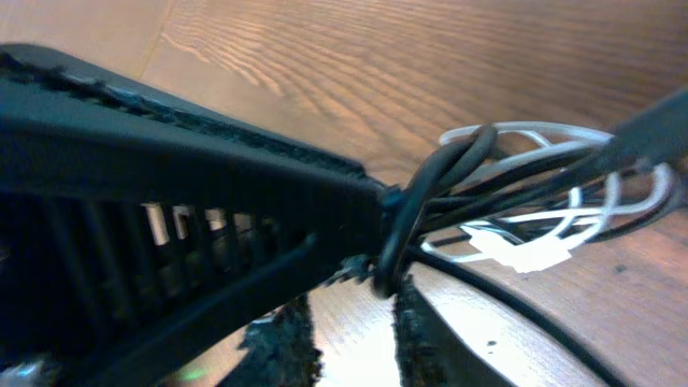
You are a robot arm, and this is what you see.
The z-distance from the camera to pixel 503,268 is 22.9 cm.
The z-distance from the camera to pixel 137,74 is 75.6 cm.
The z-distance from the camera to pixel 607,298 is 19.3 cm.
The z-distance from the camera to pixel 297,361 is 8.5 cm.
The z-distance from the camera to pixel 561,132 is 22.6 cm.
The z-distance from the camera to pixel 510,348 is 21.6 cm.
